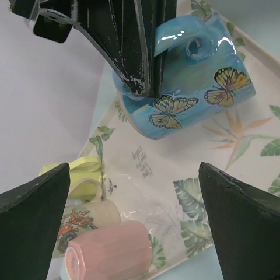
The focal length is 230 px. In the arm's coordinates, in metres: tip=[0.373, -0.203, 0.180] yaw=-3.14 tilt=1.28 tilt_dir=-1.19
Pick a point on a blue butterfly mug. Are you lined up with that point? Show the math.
Blue butterfly mug: pixel (194, 87)
Spot straight below the gripper: (249, 177)
Error right in the picture ≈ 0.005 m (measured in the arm's xy plane; from this camera angle, the point appears left of the landing spot)
Error up in the picture ≈ 0.075 m
Picture right, in the arm's axes = (cos(yaw), sin(yaw)) = (cos(-3.14), sin(-3.14)) = (-1.000, -0.002)
Picture up, in the arm's axes = (-sin(yaw), cos(yaw)) = (0.002, -1.000)
Move = error right × picture right + error up × picture up = 0.005 × (-1.000, -0.002) + 0.075 × (0.002, -1.000) = (-0.005, -0.075) m
New position = tip + move = (0.373, -0.203) + (-0.005, -0.075) = (0.368, -0.278) m
Distance to move = √((-0.005)² + (-0.075)²) = 0.075 m
Lined up (within 0.02 m)? 0.075 ≥ 0.02, so no
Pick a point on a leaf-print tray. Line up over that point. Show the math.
Leaf-print tray: pixel (159, 187)
Spot straight below the gripper: (249, 177)
Error right in the picture ≈ -0.139 m
Error up in the picture ≈ -0.006 m
Picture right, in the arm's axes = (cos(yaw), sin(yaw)) = (cos(-3.14), sin(-3.14)) = (-1.000, -0.002)
Picture up, in the arm's axes = (-sin(yaw), cos(yaw)) = (0.002, -1.000)
Move = error right × picture right + error up × picture up = -0.139 × (-1.000, -0.002) + (-0.006) × (0.002, -1.000) = (0.139, 0.006) m
New position = tip + move = (0.373, -0.203) + (0.139, 0.006) = (0.512, -0.197) m
Distance to move = √(0.139² + 0.006²) = 0.139 m
Lined up before the move (within 0.02 m)? 0.139 ≥ 0.02, so no
